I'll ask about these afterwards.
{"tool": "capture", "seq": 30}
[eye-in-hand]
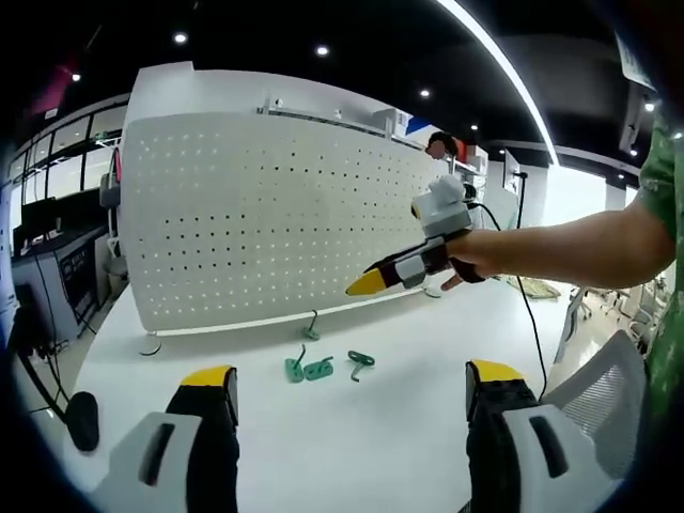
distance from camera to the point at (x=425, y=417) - 23.0 centimetres
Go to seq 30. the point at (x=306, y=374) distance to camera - 29.2 centimetres
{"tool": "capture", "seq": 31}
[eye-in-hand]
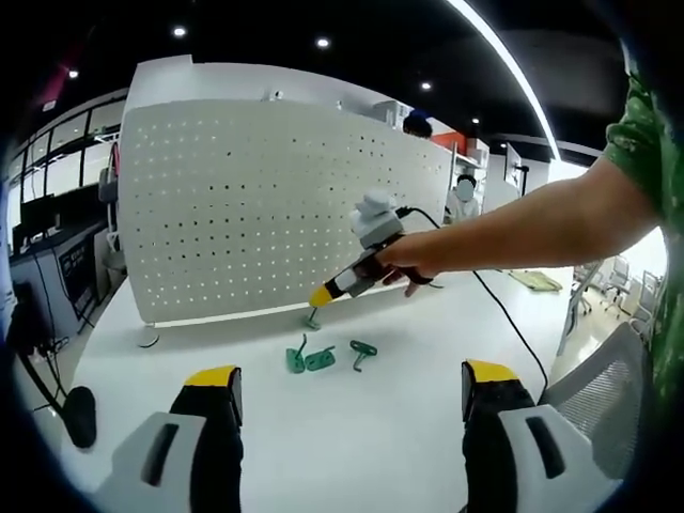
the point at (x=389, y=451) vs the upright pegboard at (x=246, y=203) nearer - the point at (x=389, y=451)
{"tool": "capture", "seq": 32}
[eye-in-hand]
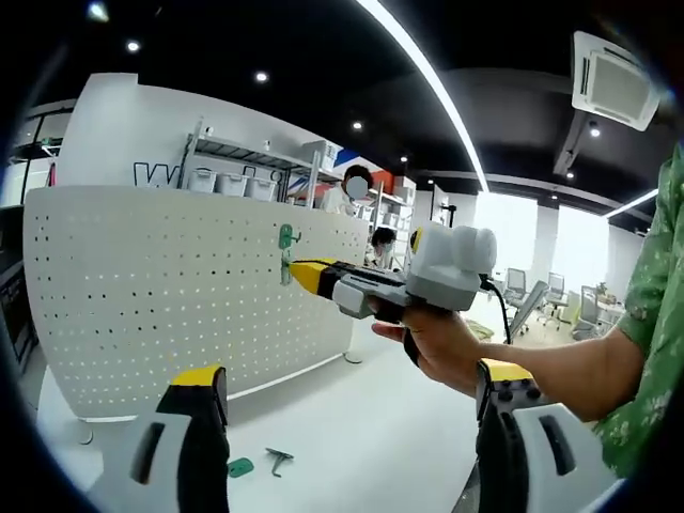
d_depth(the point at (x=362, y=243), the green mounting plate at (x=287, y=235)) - 17.2 centimetres
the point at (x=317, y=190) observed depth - 322.6 centimetres
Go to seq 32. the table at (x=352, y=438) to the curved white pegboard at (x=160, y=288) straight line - 38.5 centimetres
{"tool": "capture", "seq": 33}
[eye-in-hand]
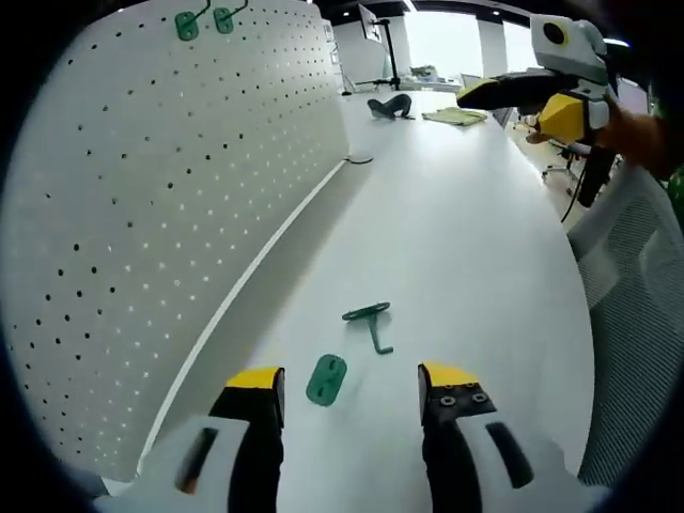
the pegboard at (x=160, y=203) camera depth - 14.4 centimetres
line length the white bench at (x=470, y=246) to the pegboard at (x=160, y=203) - 32.8 centimetres
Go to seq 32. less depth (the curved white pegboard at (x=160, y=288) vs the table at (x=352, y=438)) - the curved white pegboard
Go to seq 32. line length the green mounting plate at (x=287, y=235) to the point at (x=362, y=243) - 22.1 centimetres
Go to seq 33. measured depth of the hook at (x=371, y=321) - 20.0 centimetres
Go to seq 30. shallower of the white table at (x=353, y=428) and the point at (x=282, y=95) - the white table at (x=353, y=428)
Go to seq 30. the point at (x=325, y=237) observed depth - 41.7 centimetres
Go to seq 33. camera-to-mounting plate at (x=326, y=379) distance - 16.3 centimetres
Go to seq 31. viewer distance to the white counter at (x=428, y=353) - 33.4 centimetres
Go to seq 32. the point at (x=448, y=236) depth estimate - 16.6 centimetres
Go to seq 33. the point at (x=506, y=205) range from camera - 28.0 centimetres
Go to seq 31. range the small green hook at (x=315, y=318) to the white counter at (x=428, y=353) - 21.2 centimetres
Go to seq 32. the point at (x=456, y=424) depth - 33.2 centimetres
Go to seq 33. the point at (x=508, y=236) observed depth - 23.9 centimetres
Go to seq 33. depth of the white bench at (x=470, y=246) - 24.0 centimetres
